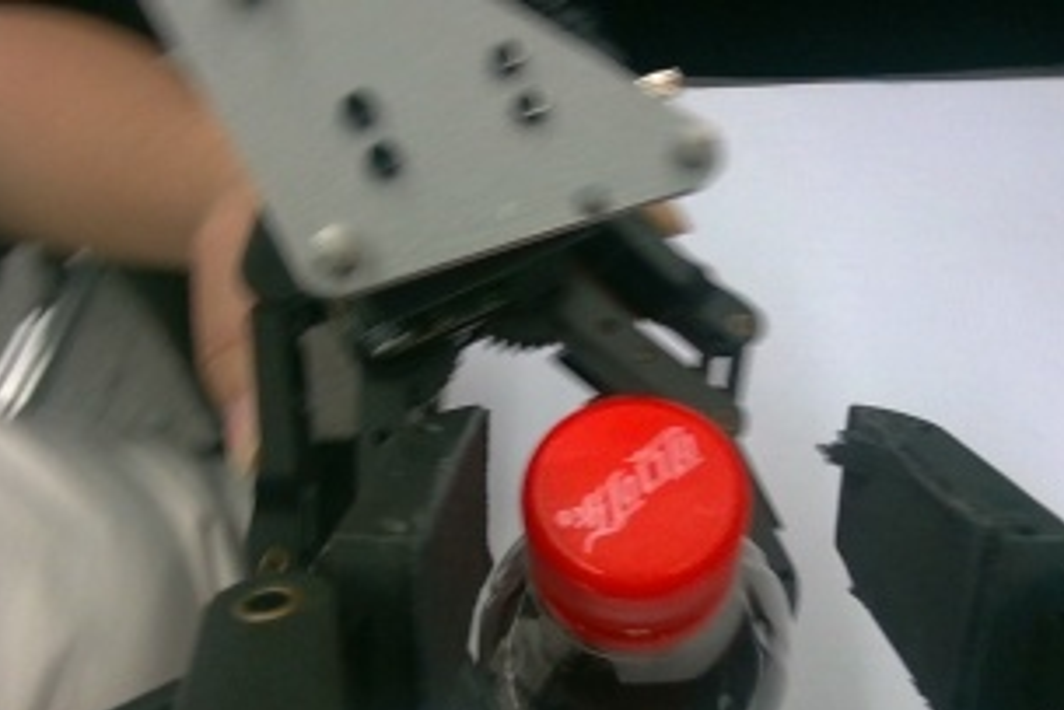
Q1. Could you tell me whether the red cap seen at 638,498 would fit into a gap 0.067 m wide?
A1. yes

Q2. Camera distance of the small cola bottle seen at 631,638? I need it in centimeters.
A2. 10.2 cm

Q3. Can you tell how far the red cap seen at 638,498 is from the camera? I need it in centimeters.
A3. 9.8 cm

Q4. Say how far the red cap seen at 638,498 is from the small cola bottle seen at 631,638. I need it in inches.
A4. 0.8 in

